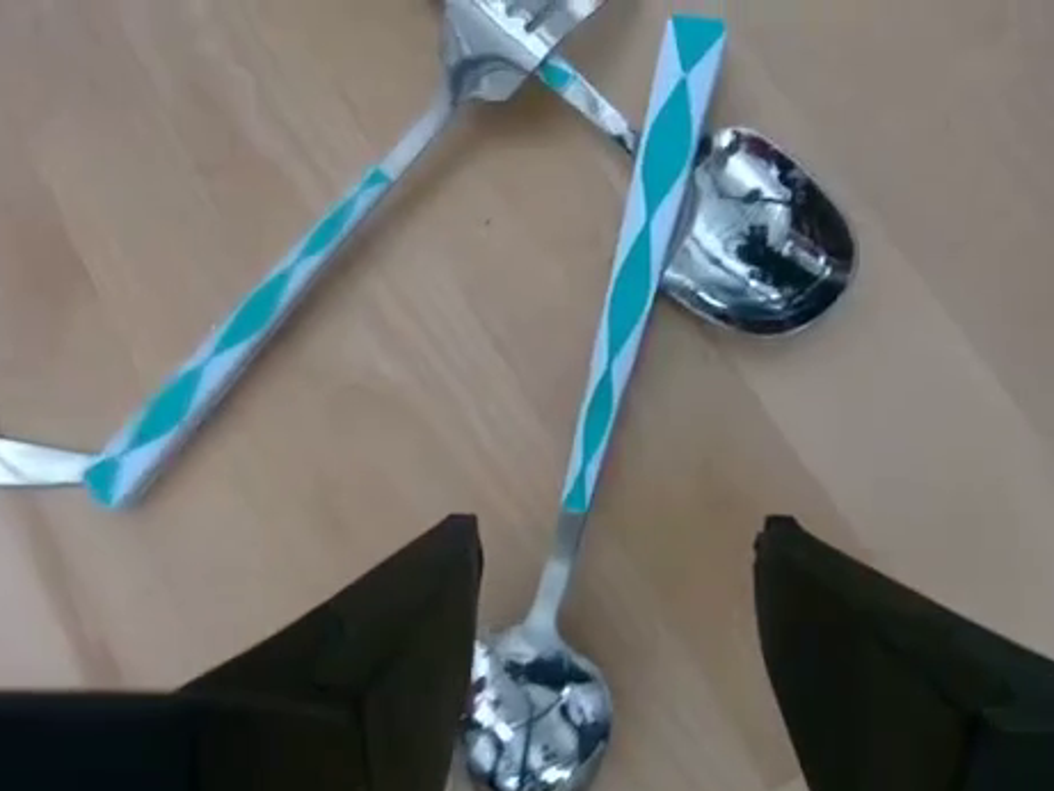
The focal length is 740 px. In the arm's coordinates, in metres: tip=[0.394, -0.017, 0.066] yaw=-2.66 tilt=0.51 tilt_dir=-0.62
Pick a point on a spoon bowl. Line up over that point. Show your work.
Spoon bowl: pixel (762, 229)
Going straight down, the gripper lands at: (665, 519)
Offset right in the picture ≈ 0.024 m
Offset up in the picture ≈ 0.066 m
Picture right, in the arm's axes = (cos(yaw), sin(yaw)) = (cos(-2.66), sin(-2.66)) = (-0.886, -0.463)
Picture up, in the arm's axes = (-sin(yaw), cos(yaw)) = (0.463, -0.886)
Move = offset right × picture right + offset up × picture up = 0.024 × (-0.886, -0.463) + 0.066 × (0.463, -0.886) = (0.009, -0.070) m
New position = tip + move = (0.394, -0.017) + (0.009, -0.070) = (0.403, -0.087) m
Length of the move = √(0.009² + (-0.070)²) = 0.071 m
Lined up before the move (within 0.02 m)? 0.071 ≥ 0.02, so no
